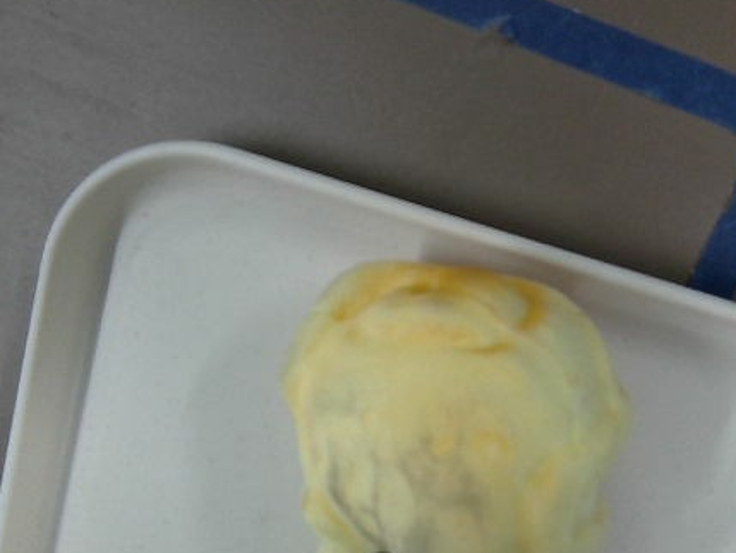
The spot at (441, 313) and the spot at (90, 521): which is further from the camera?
the spot at (90, 521)
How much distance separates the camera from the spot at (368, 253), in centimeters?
17 centimeters
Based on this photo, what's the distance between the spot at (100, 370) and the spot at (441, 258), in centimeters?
8 centimeters
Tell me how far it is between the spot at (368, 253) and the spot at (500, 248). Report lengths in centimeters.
3 centimeters
